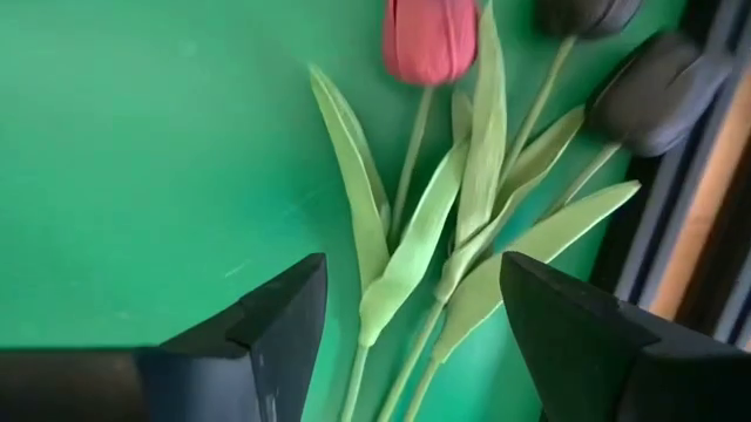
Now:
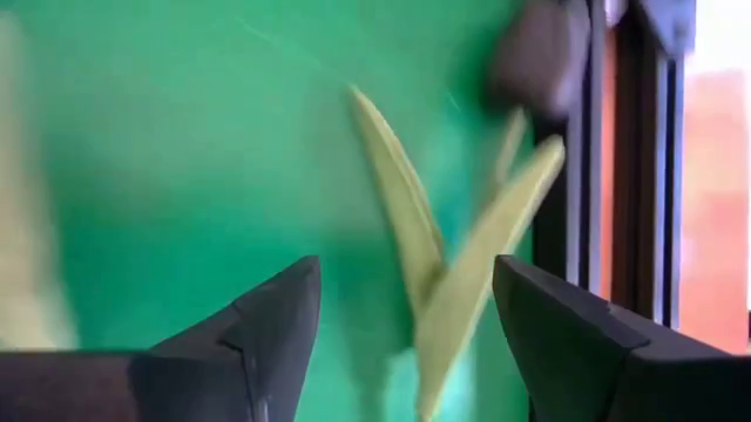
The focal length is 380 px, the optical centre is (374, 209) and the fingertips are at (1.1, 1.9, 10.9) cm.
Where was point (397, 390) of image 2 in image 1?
[421, 336]
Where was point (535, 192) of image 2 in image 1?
[598, 221]
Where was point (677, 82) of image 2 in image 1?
out of view
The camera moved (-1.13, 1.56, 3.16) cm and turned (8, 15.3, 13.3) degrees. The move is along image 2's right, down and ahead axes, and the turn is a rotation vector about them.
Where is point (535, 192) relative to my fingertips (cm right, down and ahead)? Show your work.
Match in image 1: (598, 221)
Lens distortion: small
With the camera's turn undone = (598, 221) rotated by (-8, -15.3, -13.3) degrees = (482, 234)
Disparity in x = 482 − 535 = -53 px
Pixels from centre = 482 − 374 = 108 px
Depth = (focal length × move right − pixels from centre × move ahead) ÷ disparity = (380 × (-1.13) − 108 × 3.16) ÷ (-53) = (-429.4 − 341.28) ÷ (-53) = -770.68 ÷ (-53) = 14.5 cm
Right of the camera = (x − centre x) × depth ÷ focal length = (535 − 374) × 14.5 ÷ 380 = 6.1 cm
Down from the camera = (y − centre y) × depth ÷ focal length = (192 − 209) × 14.5 ÷ 380 = -0.6 cm
From the fingertips = (right, down, depth) − fingertips = (6.1, -0.6, 14.5) − (1.1, 1.9, 10.9) = (5.0, -2.5, 3.6) cm
Would closing now pinch that exact spot? no
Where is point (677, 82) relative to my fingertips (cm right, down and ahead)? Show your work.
Match in image 1: out of view, so can't triangulate
Estimated depth ≈ 18.1 cm
Right of the camera ≈ 14.6 cm
Down from the camera ≈ -6.1 cm
From the fingertips = (right, down, depth) − fingertips = (14.6, -6.1, 18.1) − (1.1, 1.9, 10.9) = (13.5, -8.0, 7.2) cm
Would closing now pinch that exact spot? no
